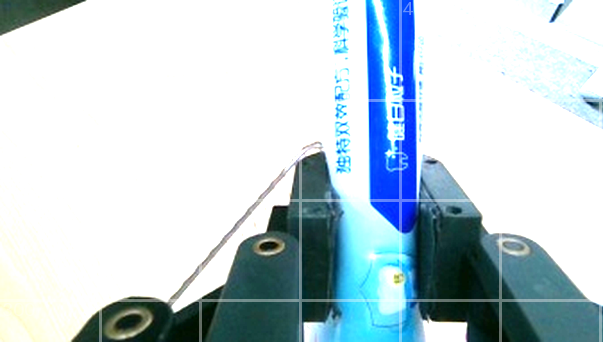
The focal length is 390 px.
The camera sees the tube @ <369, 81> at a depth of 3 inches.
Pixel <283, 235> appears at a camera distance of 3 inches.
